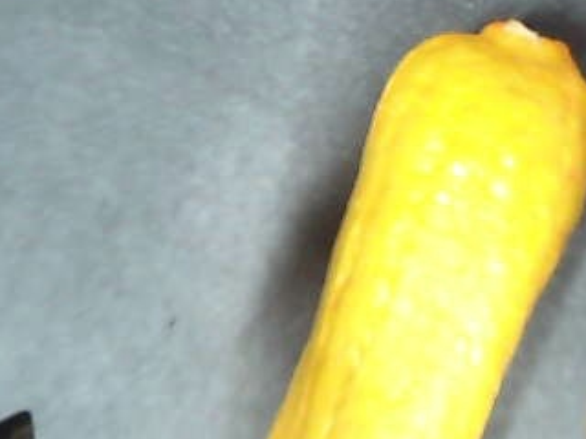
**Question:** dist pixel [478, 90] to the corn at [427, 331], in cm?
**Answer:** 4.0 centimeters

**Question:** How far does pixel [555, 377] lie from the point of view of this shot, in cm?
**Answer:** 16.8 centimeters

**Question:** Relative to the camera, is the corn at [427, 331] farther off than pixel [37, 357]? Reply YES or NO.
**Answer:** NO

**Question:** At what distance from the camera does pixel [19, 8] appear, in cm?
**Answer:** 18.7 centimeters

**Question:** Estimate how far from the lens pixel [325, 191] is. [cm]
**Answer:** 17.5 centimeters

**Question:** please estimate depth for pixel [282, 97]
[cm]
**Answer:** 17.6 centimeters

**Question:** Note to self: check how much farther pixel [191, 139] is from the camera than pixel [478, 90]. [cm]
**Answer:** 4.7 centimeters

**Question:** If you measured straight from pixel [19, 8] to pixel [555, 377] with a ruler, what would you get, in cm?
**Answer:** 14.0 centimeters

